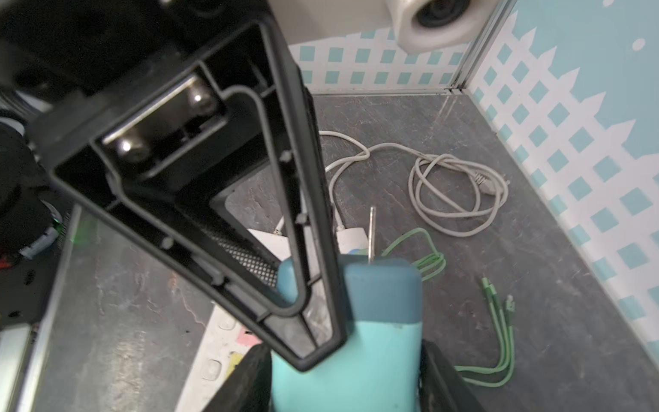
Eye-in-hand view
Along the viewing direction, how far away is the point at [513, 392]?
A) 17.2 centimetres
B) 33.0 centimetres
B
Depth estimate for the point at [128, 303], please.
A) 66.2 centimetres
B) 16.4 centimetres
C) 32.9 centimetres
D) 133.0 centimetres
C
Tell me: the point at [99, 165] or the point at [527, 395], which is nearer the camera?
A) the point at [527, 395]
B) the point at [99, 165]
B
